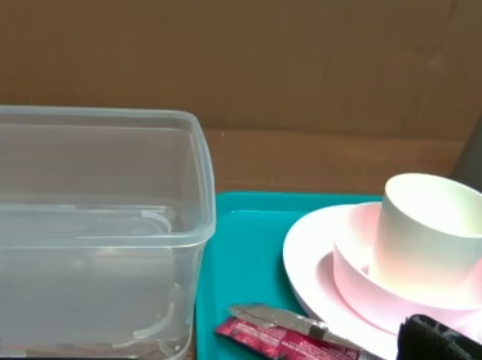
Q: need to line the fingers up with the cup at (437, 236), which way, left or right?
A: right
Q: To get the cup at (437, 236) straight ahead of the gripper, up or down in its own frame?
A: down
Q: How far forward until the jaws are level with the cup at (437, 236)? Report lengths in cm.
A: 14.9
